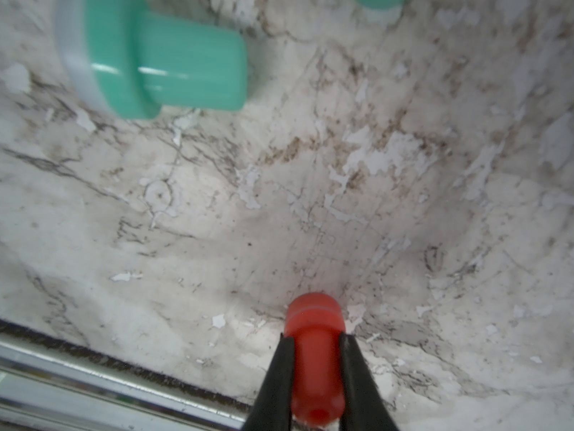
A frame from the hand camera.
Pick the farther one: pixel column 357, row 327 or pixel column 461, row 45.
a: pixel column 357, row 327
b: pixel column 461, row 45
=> a
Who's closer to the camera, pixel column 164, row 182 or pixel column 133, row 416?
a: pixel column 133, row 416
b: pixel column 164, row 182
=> b
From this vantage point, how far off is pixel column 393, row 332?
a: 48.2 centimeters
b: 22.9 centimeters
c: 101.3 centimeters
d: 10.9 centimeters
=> d
